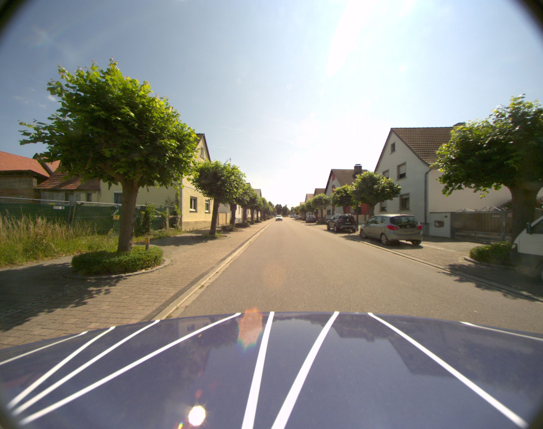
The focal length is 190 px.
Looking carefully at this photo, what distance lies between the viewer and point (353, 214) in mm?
28127

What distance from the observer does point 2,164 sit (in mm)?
25463

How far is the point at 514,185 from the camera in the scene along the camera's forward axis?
577 cm

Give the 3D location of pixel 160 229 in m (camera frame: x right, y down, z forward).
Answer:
(-7.44, 0.89, 12.68)

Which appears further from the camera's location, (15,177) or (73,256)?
(15,177)

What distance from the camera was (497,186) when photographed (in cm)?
607

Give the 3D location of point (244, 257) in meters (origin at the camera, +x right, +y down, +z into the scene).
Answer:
(-1.15, 1.67, 7.83)

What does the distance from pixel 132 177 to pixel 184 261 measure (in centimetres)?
351

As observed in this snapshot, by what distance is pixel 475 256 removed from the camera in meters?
6.19

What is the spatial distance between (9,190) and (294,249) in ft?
75.9

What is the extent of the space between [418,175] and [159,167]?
56.0 ft

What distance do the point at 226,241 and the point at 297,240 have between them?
4.42 metres

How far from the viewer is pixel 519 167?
5395mm

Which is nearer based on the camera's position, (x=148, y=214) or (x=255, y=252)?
(x=255, y=252)

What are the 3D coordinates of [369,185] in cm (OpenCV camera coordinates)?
(719, -227, 1414)

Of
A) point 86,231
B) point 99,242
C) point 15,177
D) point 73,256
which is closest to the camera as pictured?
point 73,256

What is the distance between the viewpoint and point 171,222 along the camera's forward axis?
45.2 ft

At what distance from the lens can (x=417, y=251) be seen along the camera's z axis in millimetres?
8695

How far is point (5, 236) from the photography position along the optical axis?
5.50 meters

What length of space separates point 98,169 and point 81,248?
492cm

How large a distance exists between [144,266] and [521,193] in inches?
440

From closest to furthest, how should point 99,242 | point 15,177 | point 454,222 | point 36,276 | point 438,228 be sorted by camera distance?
point 36,276
point 99,242
point 454,222
point 438,228
point 15,177

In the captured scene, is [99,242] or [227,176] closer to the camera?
[99,242]
